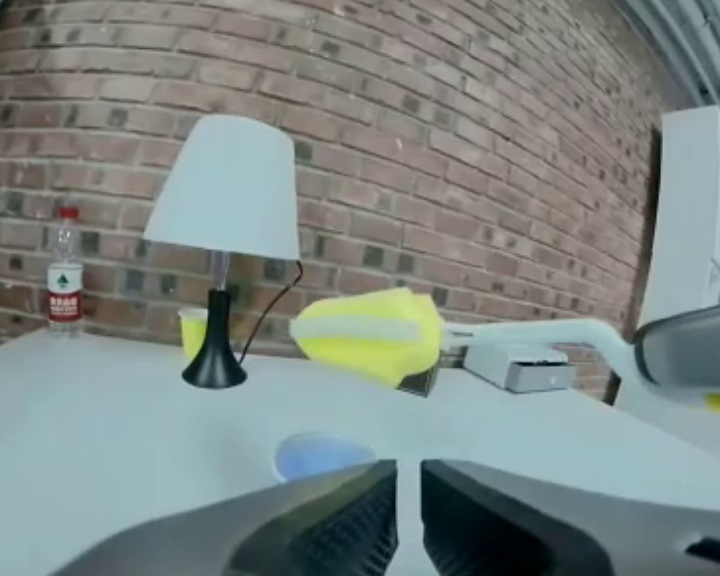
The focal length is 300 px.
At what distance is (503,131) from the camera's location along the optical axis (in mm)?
682

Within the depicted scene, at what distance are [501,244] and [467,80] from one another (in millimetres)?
428

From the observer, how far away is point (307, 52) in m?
0.536

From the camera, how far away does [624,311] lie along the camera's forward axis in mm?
950

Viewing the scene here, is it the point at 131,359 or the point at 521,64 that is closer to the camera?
the point at 131,359

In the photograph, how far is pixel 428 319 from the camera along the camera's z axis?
0.142 m

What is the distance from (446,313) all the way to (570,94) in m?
0.835

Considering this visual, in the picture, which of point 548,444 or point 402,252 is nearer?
point 548,444

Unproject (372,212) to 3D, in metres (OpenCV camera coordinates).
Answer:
(0.025, -0.157, 0.618)

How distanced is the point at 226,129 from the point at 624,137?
1.332 m

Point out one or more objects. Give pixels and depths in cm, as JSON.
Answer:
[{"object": "cup", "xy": [192, 331], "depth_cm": 47.5}]

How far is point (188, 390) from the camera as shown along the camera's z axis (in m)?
0.383

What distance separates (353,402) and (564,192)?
0.851 metres

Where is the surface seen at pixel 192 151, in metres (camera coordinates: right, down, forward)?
(-0.207, -0.167, 0.340)

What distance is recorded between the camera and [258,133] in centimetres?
35.4

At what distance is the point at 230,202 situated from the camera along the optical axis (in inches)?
13.32

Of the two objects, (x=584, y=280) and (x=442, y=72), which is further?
(x=584, y=280)

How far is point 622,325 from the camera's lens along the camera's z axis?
37.78 inches
